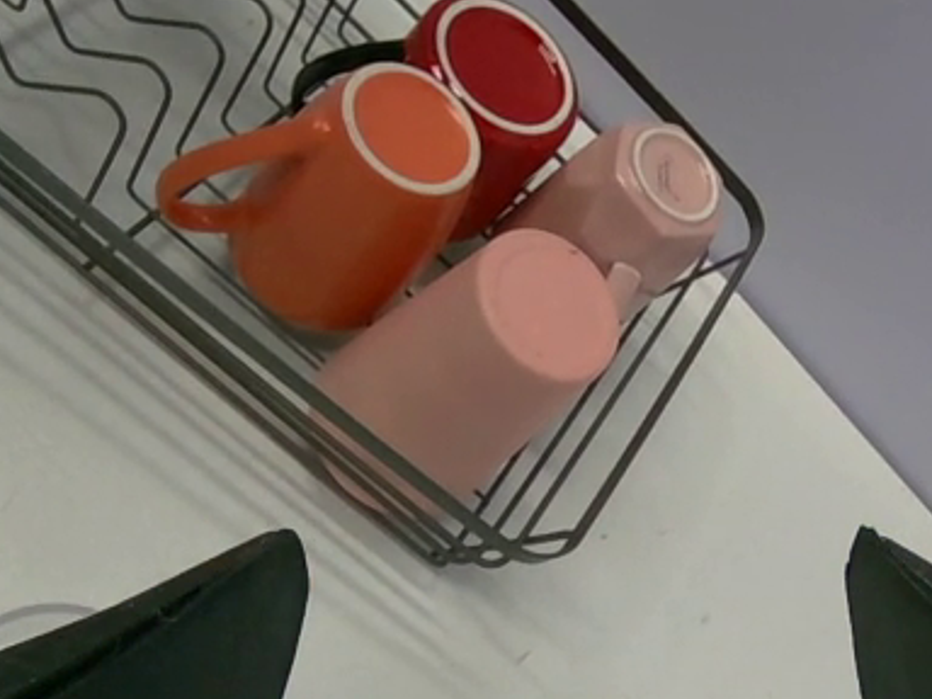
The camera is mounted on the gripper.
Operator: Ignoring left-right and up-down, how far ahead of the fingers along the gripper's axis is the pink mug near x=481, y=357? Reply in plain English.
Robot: Close to 151 mm.
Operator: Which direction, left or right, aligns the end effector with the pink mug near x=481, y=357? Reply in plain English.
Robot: Left, that's it.
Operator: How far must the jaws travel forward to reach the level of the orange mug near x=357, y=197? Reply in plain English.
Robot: Estimated 215 mm.
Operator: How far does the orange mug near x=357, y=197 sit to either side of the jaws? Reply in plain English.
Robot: From here, 90 mm left.
